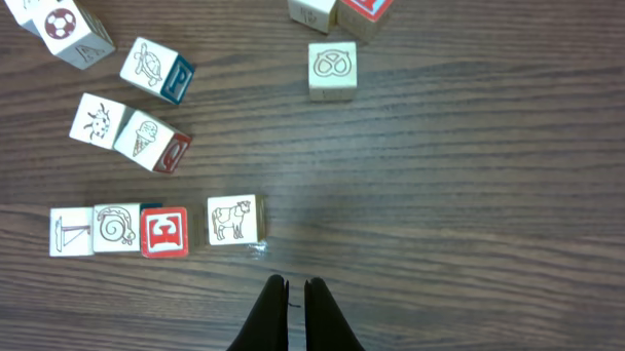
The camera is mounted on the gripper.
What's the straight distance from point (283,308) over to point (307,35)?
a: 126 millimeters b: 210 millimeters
b: 210 millimeters
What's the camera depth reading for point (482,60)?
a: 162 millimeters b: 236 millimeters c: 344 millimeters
b: 236 millimeters
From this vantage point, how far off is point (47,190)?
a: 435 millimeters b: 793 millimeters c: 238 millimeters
c: 238 millimeters
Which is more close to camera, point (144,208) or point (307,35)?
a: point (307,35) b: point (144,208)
b: point (144,208)
